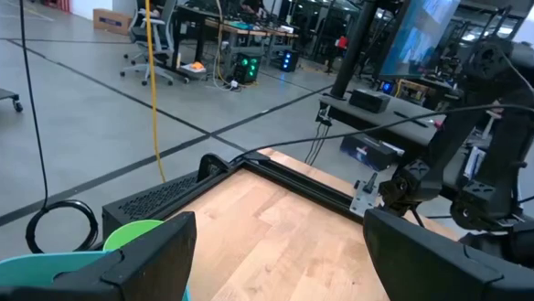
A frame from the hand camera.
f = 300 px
Q: What planar nudge makes the fingers point straight at the bowl at [37, 274] (millimetres)?
A: 208 left and 131 down
Q: How far ahead of your fingertips is the bowl at [37, 274], counting only the way the gripper faces (millimetres)? Leave out the unit.
A: 124
